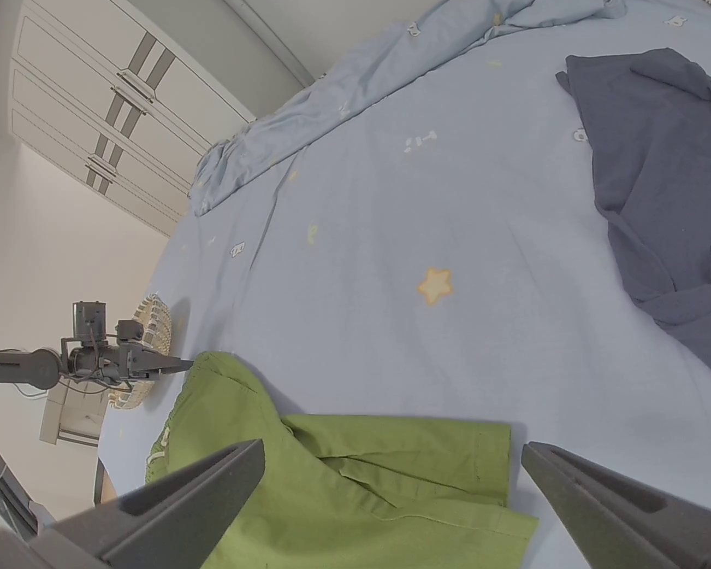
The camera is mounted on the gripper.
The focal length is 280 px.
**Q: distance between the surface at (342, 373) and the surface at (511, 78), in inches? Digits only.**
18.2

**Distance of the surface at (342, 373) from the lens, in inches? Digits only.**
10.1

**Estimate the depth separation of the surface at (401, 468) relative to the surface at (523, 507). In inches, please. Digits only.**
2.1

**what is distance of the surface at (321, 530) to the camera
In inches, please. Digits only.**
7.0

